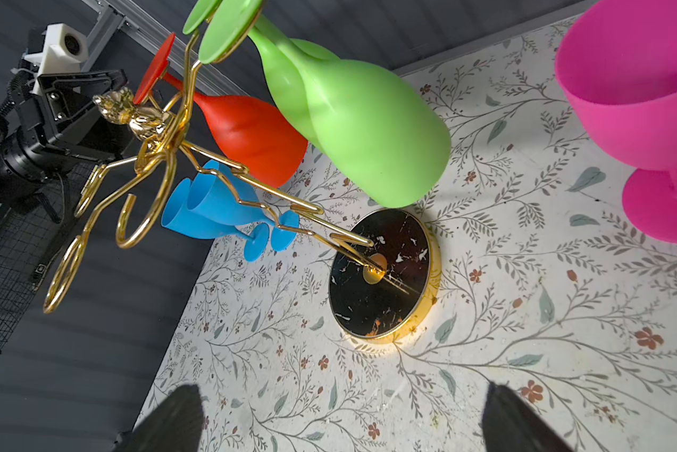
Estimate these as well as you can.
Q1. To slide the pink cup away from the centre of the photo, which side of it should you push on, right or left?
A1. left

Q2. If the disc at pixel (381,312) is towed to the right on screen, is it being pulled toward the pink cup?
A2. yes

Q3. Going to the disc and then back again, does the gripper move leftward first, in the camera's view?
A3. no

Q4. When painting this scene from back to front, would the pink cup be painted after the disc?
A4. yes

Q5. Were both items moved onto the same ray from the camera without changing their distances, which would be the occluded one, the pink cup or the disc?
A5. the disc

